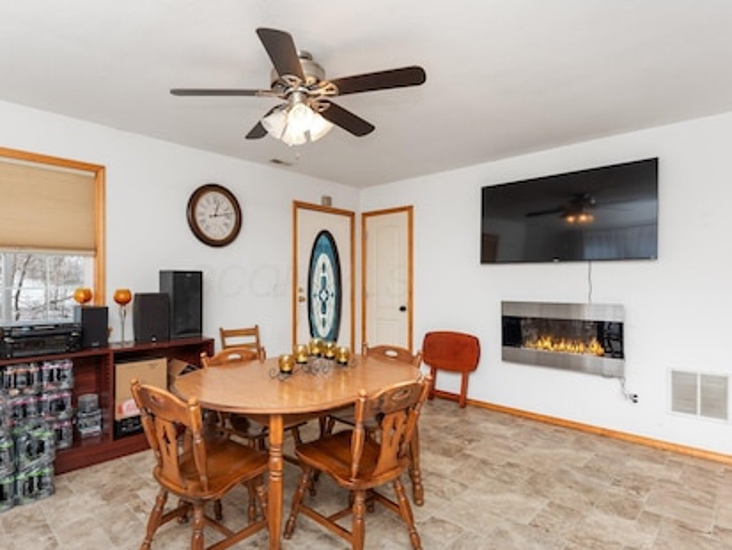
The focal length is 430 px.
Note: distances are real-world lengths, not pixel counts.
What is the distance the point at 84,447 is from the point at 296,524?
62.9 inches

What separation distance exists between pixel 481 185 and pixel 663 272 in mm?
1671

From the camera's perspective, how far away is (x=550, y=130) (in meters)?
3.69

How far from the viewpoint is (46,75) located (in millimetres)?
2274

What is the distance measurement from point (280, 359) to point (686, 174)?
3318 millimetres

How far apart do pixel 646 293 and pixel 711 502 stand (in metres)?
1.53

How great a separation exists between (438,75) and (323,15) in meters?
0.90

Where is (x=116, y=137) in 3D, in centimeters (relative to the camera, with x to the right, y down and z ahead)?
(-200, -109, 314)

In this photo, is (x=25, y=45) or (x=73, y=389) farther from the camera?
(x=73, y=389)

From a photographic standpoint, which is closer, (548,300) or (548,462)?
(548,462)

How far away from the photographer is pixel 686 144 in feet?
11.9

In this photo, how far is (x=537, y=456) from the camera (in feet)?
10.9

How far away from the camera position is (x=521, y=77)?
2.70 m

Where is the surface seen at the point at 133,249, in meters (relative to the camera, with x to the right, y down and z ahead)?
(-1.91, -0.21, 3.25)

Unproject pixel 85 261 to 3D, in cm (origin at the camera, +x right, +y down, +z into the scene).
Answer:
(-219, -10, 304)

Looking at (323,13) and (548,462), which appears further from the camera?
(548,462)

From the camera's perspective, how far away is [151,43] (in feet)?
6.73

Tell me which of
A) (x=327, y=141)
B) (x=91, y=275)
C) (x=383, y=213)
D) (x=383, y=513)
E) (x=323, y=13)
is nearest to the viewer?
(x=323, y=13)

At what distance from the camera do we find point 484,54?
240cm

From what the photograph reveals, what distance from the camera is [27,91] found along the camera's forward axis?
8.03 ft

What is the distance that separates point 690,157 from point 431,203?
6.93 ft

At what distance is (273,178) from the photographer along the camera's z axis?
444 cm

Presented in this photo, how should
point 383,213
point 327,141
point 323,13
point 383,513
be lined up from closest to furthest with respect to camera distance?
point 323,13, point 383,513, point 327,141, point 383,213
